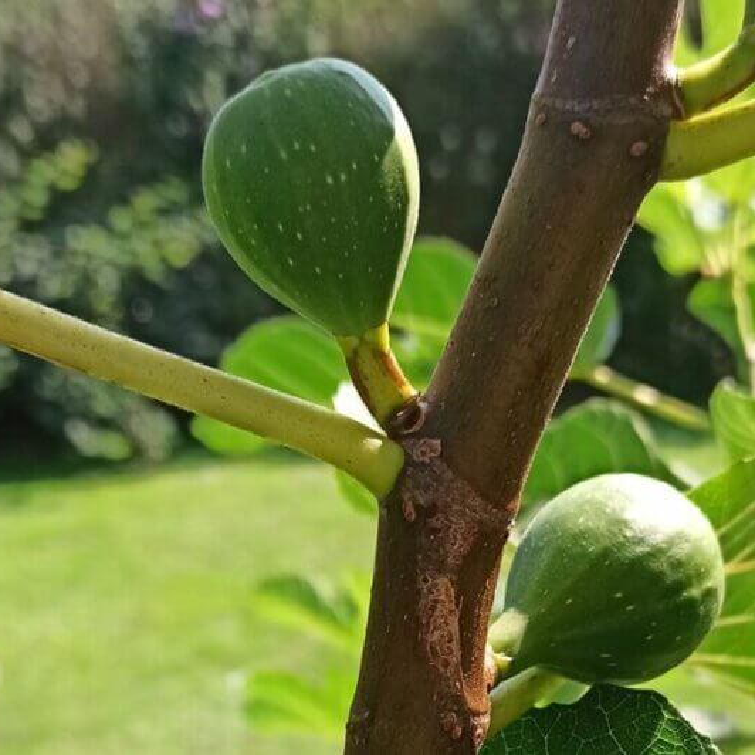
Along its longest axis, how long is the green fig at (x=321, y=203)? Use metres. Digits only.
0.050
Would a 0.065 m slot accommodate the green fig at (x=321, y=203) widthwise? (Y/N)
Y.
